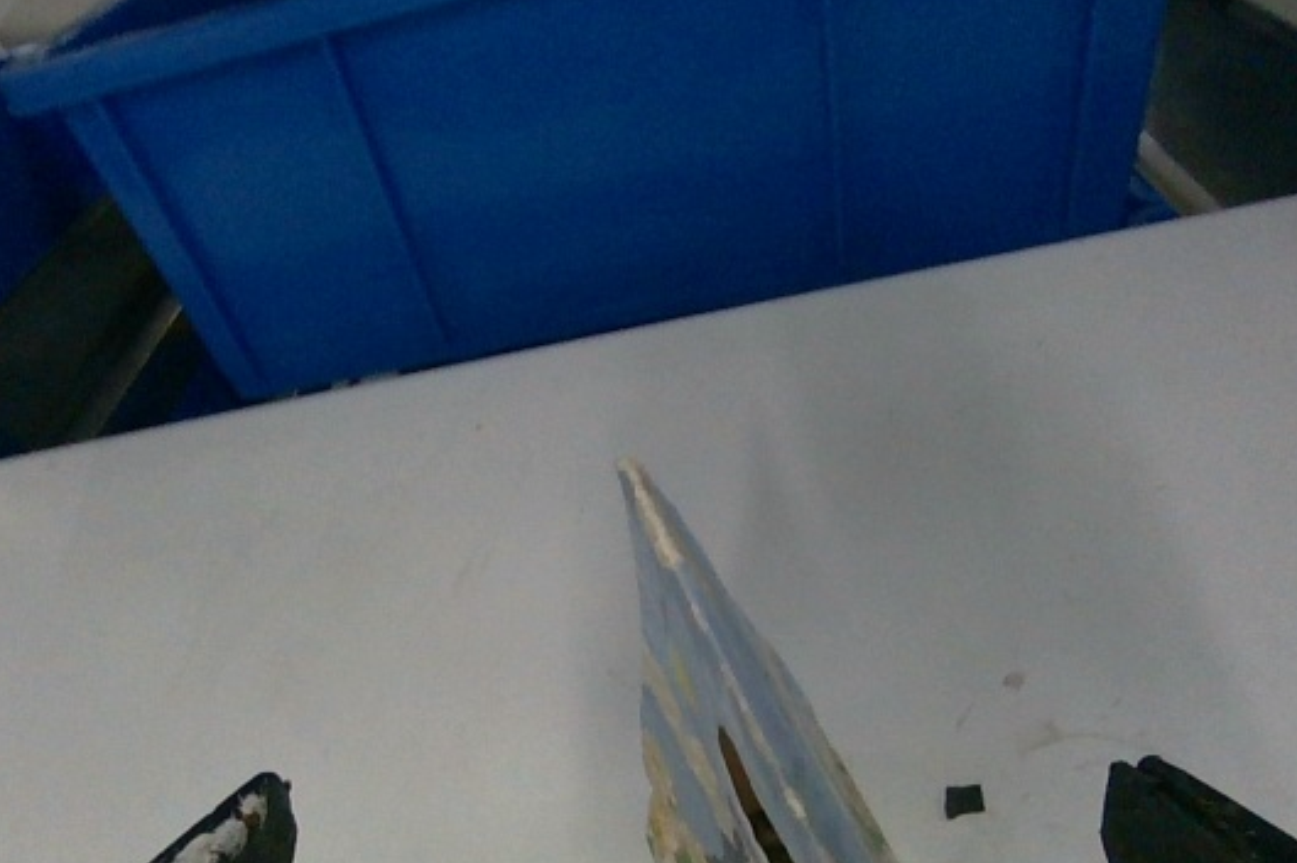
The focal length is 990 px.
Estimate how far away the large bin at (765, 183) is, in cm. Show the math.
Physical span ≈ 44.5 cm
Endpoints: (106, 183), (1126, 183)
Span in the image = 1126 − 106 = 1020 px
Depth = focal length × physical span / span in the image = 990 × 44.5 / 1020 = 43.2 cm
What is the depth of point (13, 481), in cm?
45.1
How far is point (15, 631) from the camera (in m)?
0.394
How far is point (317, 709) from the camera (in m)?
0.336
